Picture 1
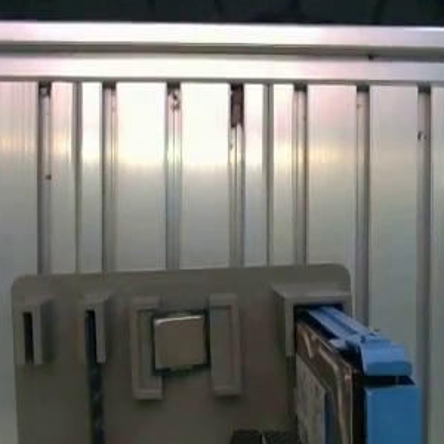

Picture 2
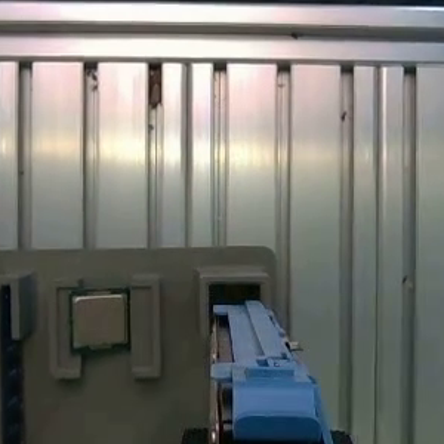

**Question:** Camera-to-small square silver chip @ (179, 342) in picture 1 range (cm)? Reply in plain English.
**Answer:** The image puts the small square silver chip @ (179, 342) in picture 1 at a depth of 35 centimeters.

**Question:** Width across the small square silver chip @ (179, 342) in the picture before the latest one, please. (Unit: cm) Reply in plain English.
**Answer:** From the image, the width of the small square silver chip @ (179, 342) in the picture before the latest one is estimated at 3 centimeters.

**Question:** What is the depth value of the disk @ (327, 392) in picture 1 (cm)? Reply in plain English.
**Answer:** The distance from the camera to the disk @ (327, 392) in picture 1 is 25 centimeters.

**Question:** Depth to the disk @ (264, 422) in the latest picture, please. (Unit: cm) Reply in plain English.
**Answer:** Relative to the camera, the disk @ (264, 422) in the latest picture sits at a depth of 12 centimeters.

